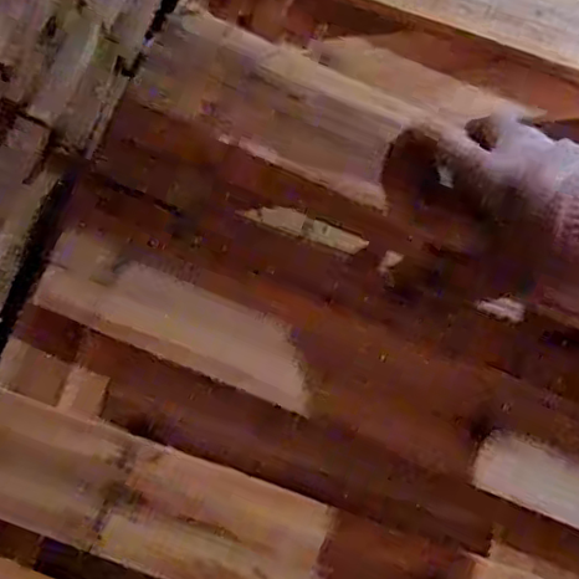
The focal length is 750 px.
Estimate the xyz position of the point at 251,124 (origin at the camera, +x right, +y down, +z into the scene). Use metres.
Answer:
(-0.027, -0.118, 0.530)

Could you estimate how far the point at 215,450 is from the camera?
55.8 centimetres

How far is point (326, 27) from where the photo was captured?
59.4 centimetres

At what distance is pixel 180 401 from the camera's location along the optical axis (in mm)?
565

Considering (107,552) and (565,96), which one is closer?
(107,552)

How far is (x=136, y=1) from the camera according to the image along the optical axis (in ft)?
1.849

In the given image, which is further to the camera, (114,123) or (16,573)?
(114,123)

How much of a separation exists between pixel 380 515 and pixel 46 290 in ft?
0.978

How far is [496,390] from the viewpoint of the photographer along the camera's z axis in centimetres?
55.9

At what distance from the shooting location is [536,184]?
0.488 metres

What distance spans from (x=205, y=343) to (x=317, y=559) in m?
0.175

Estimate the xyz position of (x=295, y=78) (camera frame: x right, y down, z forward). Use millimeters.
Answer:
(4, -153, 535)

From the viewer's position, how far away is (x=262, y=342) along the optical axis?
0.571 meters

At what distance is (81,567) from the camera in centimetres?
52.8

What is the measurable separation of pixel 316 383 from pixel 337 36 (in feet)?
0.903

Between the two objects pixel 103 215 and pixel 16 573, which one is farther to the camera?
pixel 103 215

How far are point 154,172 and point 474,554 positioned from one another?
0.375 metres

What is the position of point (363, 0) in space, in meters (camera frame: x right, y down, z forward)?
(0.059, -0.231, 0.588)

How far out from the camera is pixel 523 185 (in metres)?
0.490

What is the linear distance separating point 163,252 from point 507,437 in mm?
295

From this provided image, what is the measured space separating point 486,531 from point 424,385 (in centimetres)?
11.2
